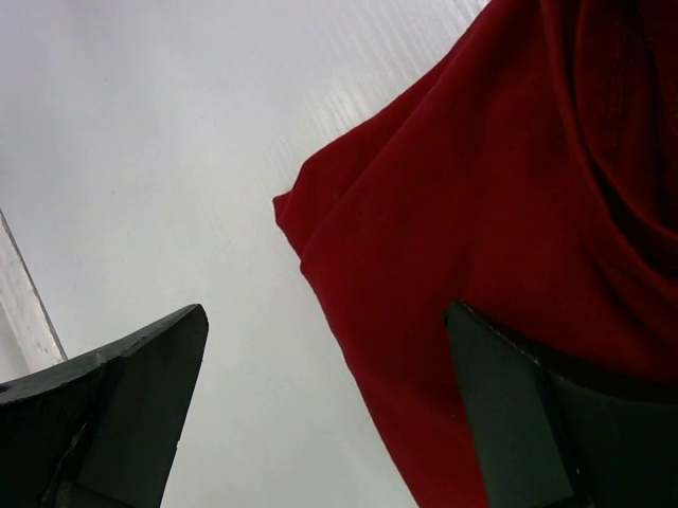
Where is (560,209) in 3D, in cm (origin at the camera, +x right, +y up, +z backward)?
(7.6, 1.7, -14.5)

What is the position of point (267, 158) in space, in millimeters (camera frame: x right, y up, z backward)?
(-42, 56, -239)

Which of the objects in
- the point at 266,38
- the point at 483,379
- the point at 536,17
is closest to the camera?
the point at 483,379

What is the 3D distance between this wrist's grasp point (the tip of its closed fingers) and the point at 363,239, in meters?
0.045

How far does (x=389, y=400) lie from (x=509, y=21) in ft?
0.533

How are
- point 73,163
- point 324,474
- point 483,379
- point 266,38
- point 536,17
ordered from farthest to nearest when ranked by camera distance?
point 73,163, point 324,474, point 266,38, point 536,17, point 483,379

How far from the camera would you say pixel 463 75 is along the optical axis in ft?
0.496

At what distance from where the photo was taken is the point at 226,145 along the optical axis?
253mm

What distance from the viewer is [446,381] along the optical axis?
0.179 metres

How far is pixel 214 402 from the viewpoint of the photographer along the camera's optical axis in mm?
310

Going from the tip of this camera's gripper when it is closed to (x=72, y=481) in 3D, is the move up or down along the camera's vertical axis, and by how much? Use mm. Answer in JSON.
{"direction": "down", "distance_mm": 22}

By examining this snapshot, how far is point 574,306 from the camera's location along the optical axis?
0.480 feet

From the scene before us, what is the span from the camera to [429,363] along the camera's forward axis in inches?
7.12

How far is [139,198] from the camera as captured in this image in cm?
30.7

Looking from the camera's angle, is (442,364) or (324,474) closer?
(442,364)

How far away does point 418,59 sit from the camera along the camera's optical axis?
0.184 m

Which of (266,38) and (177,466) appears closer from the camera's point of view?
(266,38)

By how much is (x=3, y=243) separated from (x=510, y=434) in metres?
0.531

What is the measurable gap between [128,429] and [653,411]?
0.100 m

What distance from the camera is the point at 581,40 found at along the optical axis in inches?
4.82

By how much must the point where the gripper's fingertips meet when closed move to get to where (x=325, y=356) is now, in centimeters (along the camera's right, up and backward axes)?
(-0.4, -3.9, -9.7)

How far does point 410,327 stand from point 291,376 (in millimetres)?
112

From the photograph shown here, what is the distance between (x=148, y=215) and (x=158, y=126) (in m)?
0.065

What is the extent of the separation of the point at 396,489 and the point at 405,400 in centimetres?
8.6

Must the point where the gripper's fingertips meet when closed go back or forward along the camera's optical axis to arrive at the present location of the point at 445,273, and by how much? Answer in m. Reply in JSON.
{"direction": "forward", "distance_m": 0.022}

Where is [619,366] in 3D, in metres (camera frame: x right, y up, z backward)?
(0.096, -0.038, -0.142)
